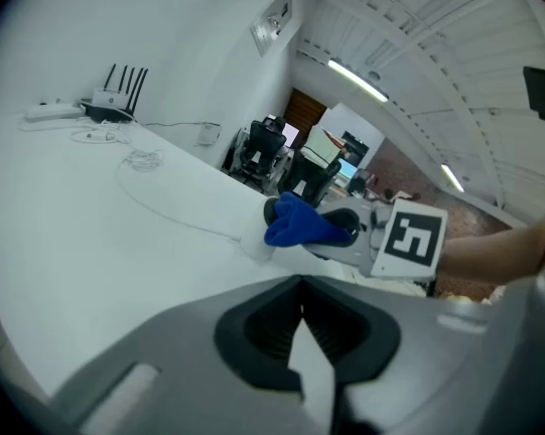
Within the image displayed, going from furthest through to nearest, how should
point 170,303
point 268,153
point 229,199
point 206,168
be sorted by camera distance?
point 268,153 > point 206,168 > point 229,199 > point 170,303

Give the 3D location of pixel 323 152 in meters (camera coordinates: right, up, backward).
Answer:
(0.458, 0.590, -1.241)

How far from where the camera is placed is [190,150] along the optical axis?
1107 mm

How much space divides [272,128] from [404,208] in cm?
195.3

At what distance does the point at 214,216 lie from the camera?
1.077 feet

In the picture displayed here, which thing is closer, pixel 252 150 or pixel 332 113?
pixel 252 150

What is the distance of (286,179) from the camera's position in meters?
1.637

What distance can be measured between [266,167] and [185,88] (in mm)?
1471

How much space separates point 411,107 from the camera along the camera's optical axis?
1.709m

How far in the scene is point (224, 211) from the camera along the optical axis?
359mm

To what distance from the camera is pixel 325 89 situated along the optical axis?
2.640 m

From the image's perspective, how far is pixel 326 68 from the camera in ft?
7.188

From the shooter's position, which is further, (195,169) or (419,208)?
(195,169)

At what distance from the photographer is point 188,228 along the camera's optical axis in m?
0.267

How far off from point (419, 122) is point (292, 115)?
403.4cm

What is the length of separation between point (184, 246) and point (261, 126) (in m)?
1.914

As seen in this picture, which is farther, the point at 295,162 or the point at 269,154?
the point at 269,154

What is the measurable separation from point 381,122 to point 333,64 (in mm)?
1921

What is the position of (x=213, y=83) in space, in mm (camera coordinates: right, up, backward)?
(-450, 913, -804)

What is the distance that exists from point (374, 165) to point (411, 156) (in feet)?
6.216

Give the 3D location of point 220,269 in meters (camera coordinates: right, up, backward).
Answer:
(-0.083, -0.082, -0.236)

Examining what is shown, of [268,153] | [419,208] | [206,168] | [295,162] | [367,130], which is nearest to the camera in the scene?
[419,208]

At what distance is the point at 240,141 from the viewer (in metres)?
2.239
